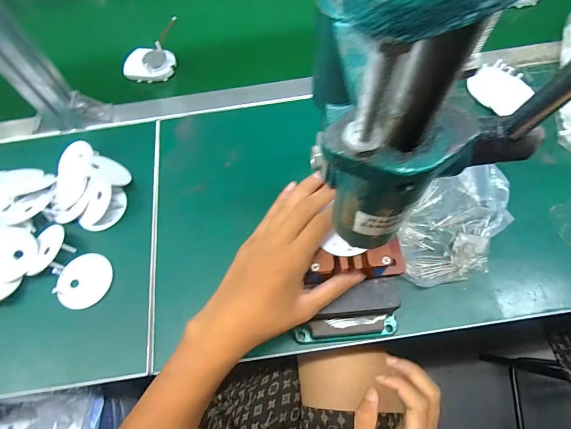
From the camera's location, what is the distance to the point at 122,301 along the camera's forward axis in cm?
40.5

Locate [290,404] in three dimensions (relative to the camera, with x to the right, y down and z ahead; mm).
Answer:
(7, 265, 473)

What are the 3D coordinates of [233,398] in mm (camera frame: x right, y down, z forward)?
(-79, 281, 519)

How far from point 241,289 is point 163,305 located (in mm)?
151

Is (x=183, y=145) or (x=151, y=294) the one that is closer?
(x=151, y=294)

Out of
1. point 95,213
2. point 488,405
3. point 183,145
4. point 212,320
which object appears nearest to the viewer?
point 212,320

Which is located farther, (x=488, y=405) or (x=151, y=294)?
(x=488, y=405)

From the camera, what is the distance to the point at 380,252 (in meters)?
0.296

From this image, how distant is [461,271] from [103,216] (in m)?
0.429

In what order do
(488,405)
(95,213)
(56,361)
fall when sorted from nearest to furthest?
(56,361)
(95,213)
(488,405)

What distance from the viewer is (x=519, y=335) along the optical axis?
0.930 metres

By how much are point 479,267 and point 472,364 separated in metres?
0.749

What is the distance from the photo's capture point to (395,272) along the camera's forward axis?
1.060 feet

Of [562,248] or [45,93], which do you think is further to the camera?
[45,93]

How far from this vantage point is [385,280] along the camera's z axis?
32.6 cm

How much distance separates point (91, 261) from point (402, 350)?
2.911ft

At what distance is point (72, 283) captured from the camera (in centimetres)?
39.9

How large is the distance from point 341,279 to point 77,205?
348mm

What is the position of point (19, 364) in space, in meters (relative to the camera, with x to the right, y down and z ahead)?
(-0.284, 0.161, 0.364)

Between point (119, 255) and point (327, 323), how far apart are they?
0.264 meters

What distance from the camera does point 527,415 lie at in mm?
953

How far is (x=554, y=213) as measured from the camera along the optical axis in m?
0.409

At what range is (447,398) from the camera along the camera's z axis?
96.0 cm
